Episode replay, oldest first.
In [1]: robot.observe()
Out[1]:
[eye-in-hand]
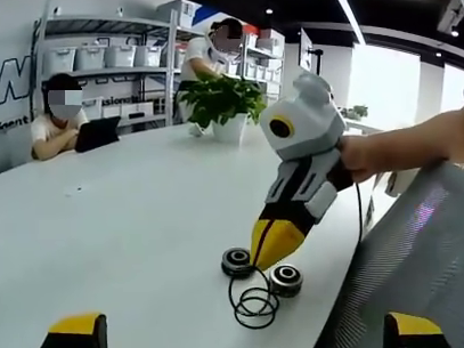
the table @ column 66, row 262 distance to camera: 27.8 centimetres.
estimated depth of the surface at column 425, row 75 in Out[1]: 379.3 centimetres.
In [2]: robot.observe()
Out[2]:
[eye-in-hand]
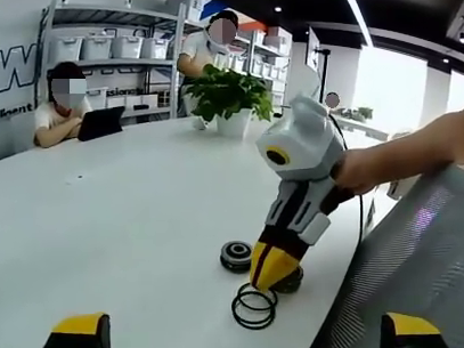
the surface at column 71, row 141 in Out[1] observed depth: 95.2 centimetres.
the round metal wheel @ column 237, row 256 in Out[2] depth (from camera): 27.7 centimetres.
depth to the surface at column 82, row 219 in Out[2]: 35.4 centimetres.
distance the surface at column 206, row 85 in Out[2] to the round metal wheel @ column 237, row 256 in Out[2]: 79.0 centimetres.
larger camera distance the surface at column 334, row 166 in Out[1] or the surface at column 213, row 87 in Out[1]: The surface at column 213, row 87 in Out[1].
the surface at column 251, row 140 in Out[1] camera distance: 108.0 centimetres.
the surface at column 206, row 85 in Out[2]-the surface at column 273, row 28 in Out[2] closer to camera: The surface at column 206, row 85 in Out[2].
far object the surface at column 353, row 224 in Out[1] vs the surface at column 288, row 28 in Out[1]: The surface at column 288, row 28 in Out[1].
